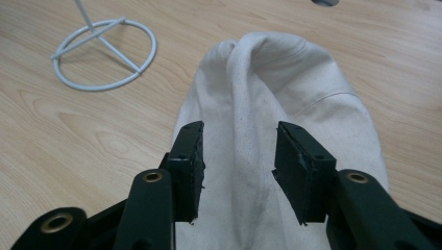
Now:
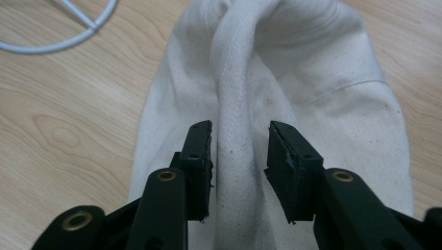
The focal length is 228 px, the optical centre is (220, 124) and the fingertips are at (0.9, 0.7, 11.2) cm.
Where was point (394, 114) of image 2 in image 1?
[363, 115]
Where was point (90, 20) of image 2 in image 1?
[137, 66]
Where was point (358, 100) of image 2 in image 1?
[334, 107]
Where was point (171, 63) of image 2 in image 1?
[197, 87]
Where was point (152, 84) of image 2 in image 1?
[182, 106]
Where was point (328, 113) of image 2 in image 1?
[315, 119]
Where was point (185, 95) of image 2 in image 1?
[207, 108]
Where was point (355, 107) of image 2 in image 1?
[334, 113]
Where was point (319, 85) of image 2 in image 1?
[304, 99]
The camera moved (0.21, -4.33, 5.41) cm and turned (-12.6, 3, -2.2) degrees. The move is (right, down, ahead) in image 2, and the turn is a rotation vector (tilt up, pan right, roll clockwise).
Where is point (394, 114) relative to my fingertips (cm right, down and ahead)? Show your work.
Same point in image 1: (363, 115)
Lens distortion: small
Corrected for the turn = (363, 115) rotated by (12.6, -3, 2.2) degrees = (352, 70)
Disparity in y = 70 - 114 = -44 px
Pixels from centre = 70 - 124 = -54 px
Depth = (focal length * move down - pixels from centre * move ahead) / disparity = (228 * (-4.33) - (-54) * 5.41) / (-44) = (-987.24 - (-292.14)) / (-44) = -695.1 / (-44) = 15.8 cm
Right of the camera ~ 12.2 cm
Down from the camera ~ -0.8 cm
From the fingertips = (right, down, depth) - fingertips = (12.2, -0.8, 15.8) - (0.9, 0.7, 11.2) = (11.3, -1.5, 4.6) cm
Between the fingers? no
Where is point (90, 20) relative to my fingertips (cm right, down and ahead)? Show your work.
Same point in image 1: (137, 66)
Lens distortion: small
Corrected for the turn = (137, 66) rotated by (12.6, -3, 2.2) degrees = (119, 3)
Disparity in x = 119 - 90 = 29 px
Pixels from centre = 119 - 220 = -101 px
Depth = (focal length * move right - pixels from centre * move ahead) / disparity = (228 * 0.21 - (-101) * 5.41) / 29 = (47.88 - (-546.41)) / 29 = 594.29 / 29 = 20.5 cm
Right of the camera ~ -11.9 cm
Down from the camera ~ -9.5 cm
From the fingertips = (right, down, depth) - fingertips = (-11.9, -9.5, 20.5) - (0.9, 0.7, 11.2) = (-12.8, -10.2, 9.3) cm
Between the fingers? no
